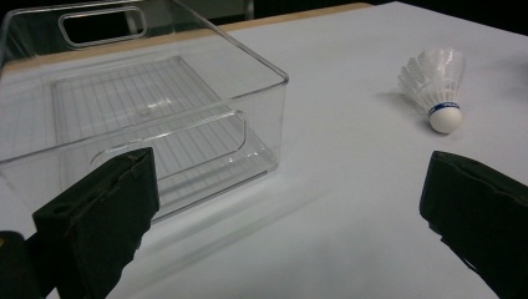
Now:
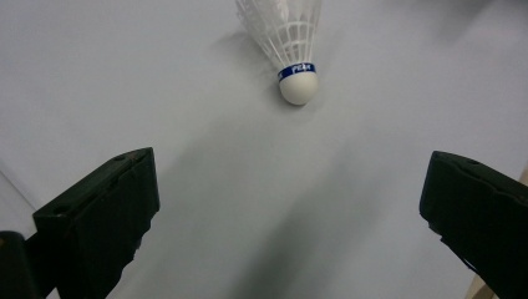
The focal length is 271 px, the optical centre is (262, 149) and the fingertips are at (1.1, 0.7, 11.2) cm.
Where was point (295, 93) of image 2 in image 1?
[443, 122]
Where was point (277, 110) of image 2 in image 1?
[424, 134]
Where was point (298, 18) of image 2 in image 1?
[450, 77]
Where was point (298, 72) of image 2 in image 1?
[449, 107]
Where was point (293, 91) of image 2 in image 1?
[441, 120]
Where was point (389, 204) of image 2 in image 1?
out of view
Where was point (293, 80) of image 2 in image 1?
[444, 111]
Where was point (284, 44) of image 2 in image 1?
[438, 90]
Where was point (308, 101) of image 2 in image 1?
[452, 131]
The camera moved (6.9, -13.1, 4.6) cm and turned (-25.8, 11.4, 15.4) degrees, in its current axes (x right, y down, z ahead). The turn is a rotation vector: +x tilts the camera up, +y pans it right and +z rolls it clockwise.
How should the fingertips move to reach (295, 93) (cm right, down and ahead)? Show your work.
In image 1: (443, 122)
Lens distortion: small
Corrected for the turn = (443, 122) rotated by (25.8, -11.4, -15.4) degrees = (368, -53)
Shift in y = -53 - 93 = -146 px
Pixels from centre = -53 - 149 = -202 px
Depth = (focal length * move down - pixels from centre * move ahead) / shift = (271 * (-13.1) - (-202) * 4.6) / (-146) = (-3550.1 - (-929.2)) / (-146) = -2620.9 / (-146) = 18.0 cm
Right of the camera = (x - centre x) * depth / focal length = (295 - 262) * 18.0 / 271 = 2.2 cm
Down from the camera = (y - centre y) * depth / focal length = (93 - 149) * 18.0 / 271 = -3.7 cm
Offset = (right, down, depth) - fingertips = (2.2, -3.7, 18.0) - (1.1, 0.7, 11.2) = (1.1, -4.4, 6.8) cm
Between the fingers? no
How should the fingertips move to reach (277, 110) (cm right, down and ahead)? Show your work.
In image 1: (424, 134)
Lens distortion: small
Corrected for the turn = (424, 134) rotated by (25.8, -11.4, -15.4) degrees = (351, -33)
Shift in y = -33 - 110 = -143 px
Pixels from centre = -33 - 149 = -182 px
Depth = (focal length * move down - pixels from centre * move ahead) / shift = (271 * (-13.1) - (-182) * 4.6) / (-143) = (-3550.1 - (-837.2)) / (-143) = -2712.9 / (-143) = 19.0 cm
Right of the camera = (x - centre x) * depth / focal length = (277 - 262) * 19.0 / 271 = 1.1 cm
Down from the camera = (y - centre y) * depth / focal length = (110 - 149) * 19.0 / 271 = -2.7 cm
Offset = (right, down, depth) - fingertips = (1.1, -2.7, 19.0) - (1.1, 0.7, 11.2) = (0.0, -3.4, 7.8) cm
Between the fingers? no
